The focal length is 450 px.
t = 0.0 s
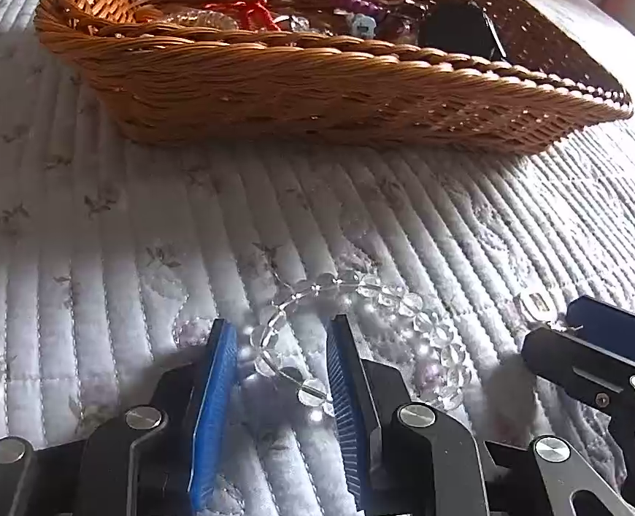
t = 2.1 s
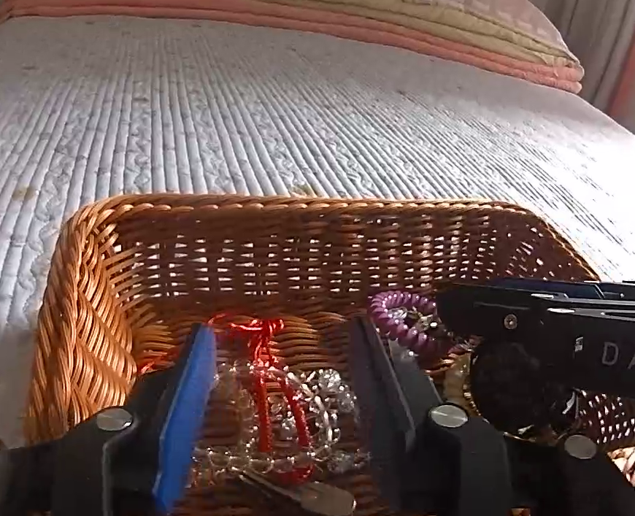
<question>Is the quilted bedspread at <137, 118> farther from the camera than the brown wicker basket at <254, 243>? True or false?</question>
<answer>true</answer>
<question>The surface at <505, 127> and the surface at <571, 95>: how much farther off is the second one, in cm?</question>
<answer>I'd say 57.3 centimetres.</answer>
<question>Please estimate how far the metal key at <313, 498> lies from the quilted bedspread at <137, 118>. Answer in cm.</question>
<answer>Best guess: 38.7 centimetres.</answer>
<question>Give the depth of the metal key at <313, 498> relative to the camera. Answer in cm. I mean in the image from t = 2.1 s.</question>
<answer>About 15.0 centimetres.</answer>
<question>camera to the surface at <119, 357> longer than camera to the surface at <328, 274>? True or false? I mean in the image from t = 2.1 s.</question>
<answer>false</answer>
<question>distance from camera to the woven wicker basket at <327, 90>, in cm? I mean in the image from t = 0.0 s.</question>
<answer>Roughly 14.5 centimetres.</answer>
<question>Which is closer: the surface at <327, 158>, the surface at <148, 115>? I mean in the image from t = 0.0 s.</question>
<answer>the surface at <148, 115></answer>
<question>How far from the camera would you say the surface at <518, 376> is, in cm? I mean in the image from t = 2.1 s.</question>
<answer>The camera is 18.5 centimetres from the surface at <518, 376>.</answer>
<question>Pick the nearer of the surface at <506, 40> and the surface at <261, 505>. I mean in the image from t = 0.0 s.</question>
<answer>The surface at <261, 505> sits closer.</answer>
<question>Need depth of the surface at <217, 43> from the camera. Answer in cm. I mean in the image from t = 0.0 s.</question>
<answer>Around 11.1 centimetres.</answer>
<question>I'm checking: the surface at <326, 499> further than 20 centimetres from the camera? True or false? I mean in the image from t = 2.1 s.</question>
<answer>false</answer>
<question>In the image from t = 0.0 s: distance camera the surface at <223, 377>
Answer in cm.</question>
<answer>The camera is 10.5 centimetres from the surface at <223, 377>.</answer>
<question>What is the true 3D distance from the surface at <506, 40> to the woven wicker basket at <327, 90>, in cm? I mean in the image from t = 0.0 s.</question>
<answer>Around 20.2 centimetres.</answer>
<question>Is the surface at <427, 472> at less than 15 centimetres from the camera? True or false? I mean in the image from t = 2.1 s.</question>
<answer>true</answer>
